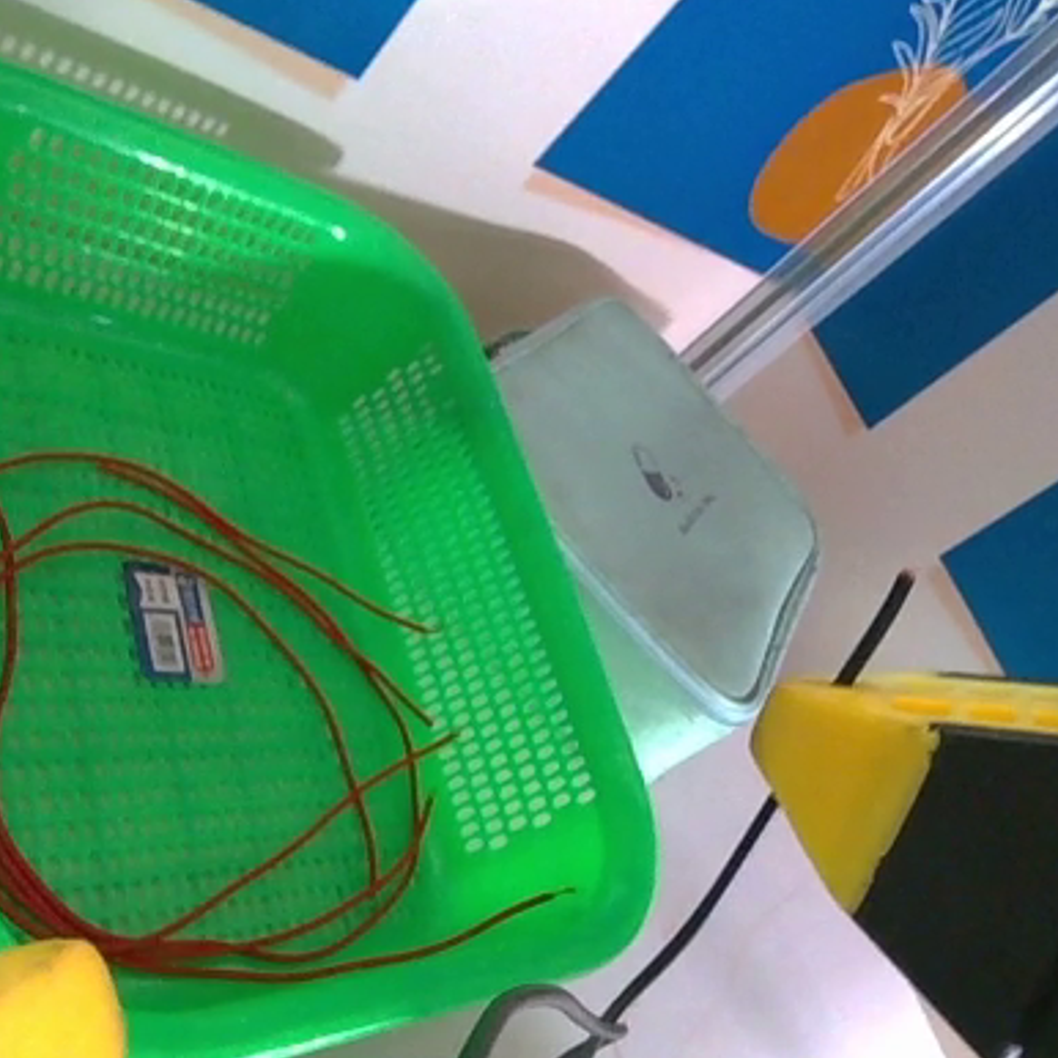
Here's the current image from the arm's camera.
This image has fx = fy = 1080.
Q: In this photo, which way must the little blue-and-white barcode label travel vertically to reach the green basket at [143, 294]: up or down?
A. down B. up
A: B. up
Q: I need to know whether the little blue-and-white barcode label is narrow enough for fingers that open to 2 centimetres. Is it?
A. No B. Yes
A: A. No
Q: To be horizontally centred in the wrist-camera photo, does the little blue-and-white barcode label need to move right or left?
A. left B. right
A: B. right
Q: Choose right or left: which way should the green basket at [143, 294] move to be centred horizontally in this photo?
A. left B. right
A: B. right
